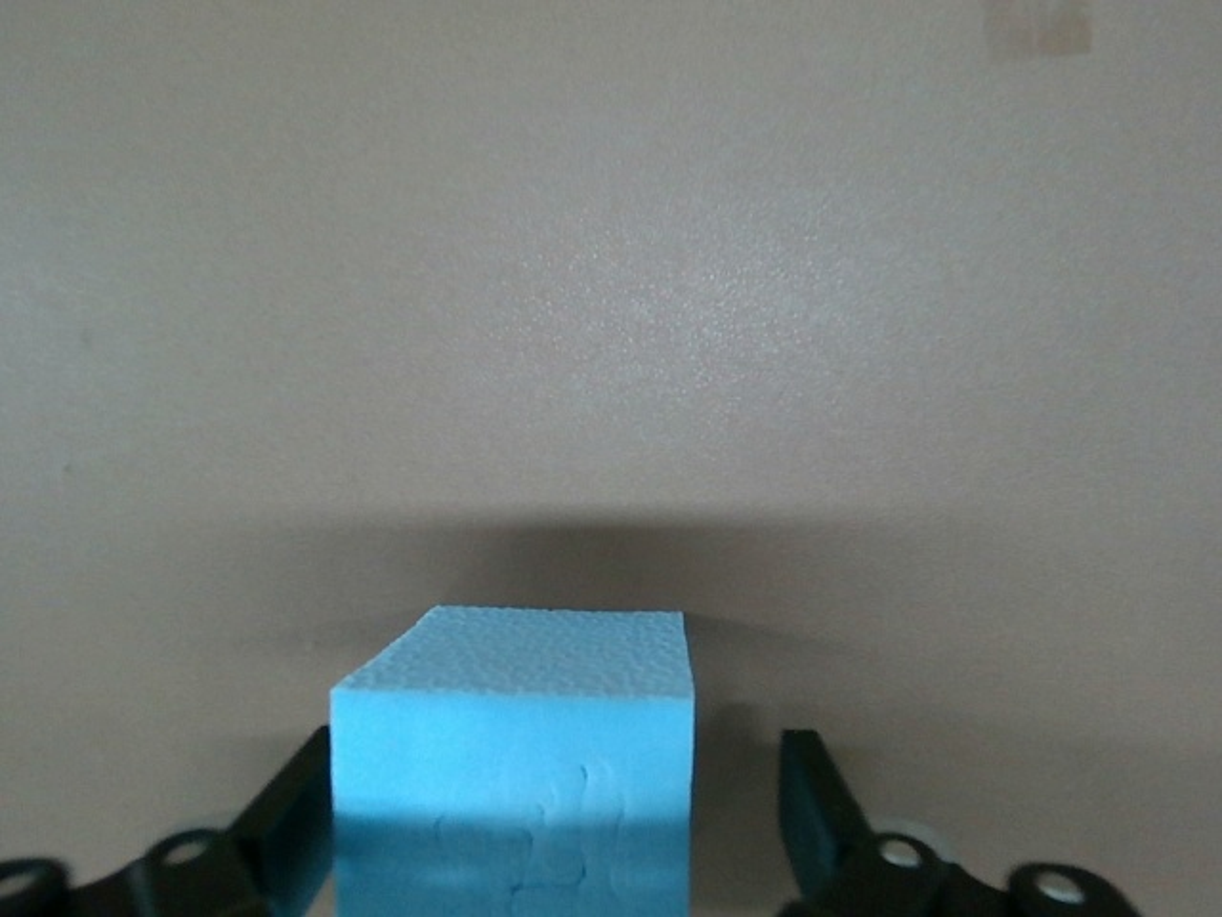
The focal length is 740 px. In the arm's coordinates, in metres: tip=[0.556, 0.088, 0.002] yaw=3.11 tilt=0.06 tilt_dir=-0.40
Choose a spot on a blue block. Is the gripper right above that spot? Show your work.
Blue block: at (516, 736)
Going straight down, the gripper lands at: (570, 746)
Error right in the image ≈ -0.002 m
Error up in the image ≈ 0.024 m
Image right, in the arm's axes = (cos(yaw), sin(yaw)) = (cos(3.11), sin(3.11)) = (-1.000, 0.032)
Image up, in the arm's axes = (-sin(yaw), cos(yaw)) = (-0.032, -1.000)
Move = error right × image right + error up × image up = -0.002 × (-1.000, 0.032) + 0.024 × (-0.032, -1.000) = (0.001, -0.024) m
New position = tip + move = (0.556, 0.088) + (0.001, -0.024) = (0.557, 0.064) m
Distance to move = √(0.001² + (-0.024)²) = 0.024 m
Lined up (within 0.02 m)? 0.024 ≥ 0.02, so no
